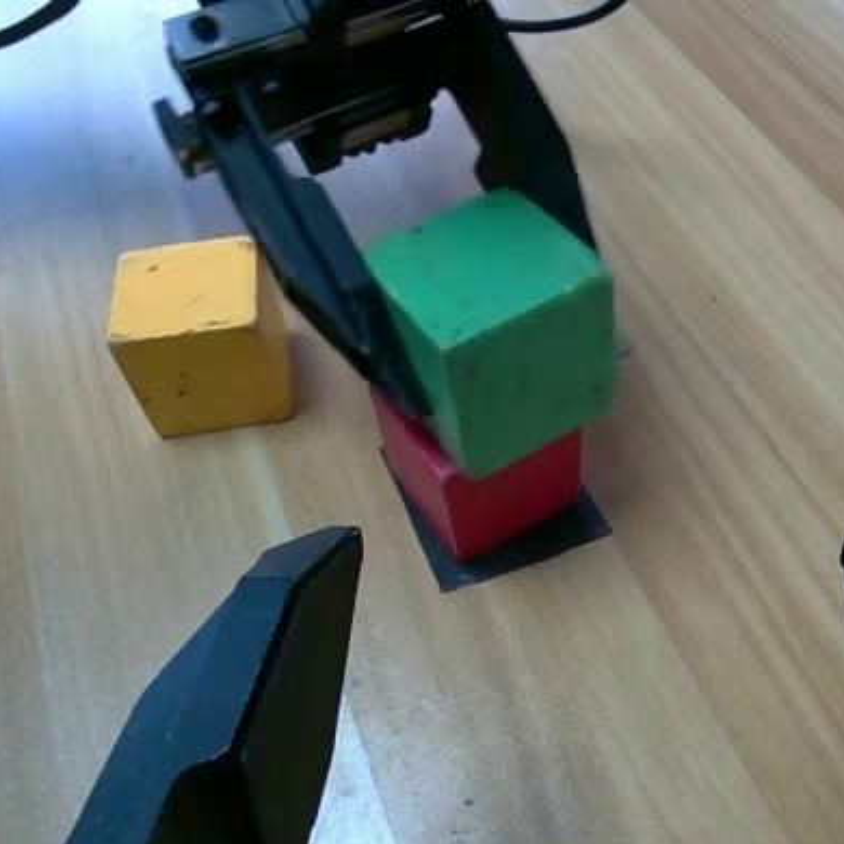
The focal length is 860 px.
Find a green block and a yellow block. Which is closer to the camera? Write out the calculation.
Green block: at (503, 304), depth ~ 17.7 cm
Yellow block: at (200, 336), depth ~ 23.4 cm
Comparison: 17.7 < 23.4
Closer to the camera: green block
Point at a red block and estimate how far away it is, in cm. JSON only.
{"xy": [472, 513], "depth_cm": 21.9}
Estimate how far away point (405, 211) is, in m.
0.32
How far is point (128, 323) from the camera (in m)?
0.23
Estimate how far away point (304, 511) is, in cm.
24.3
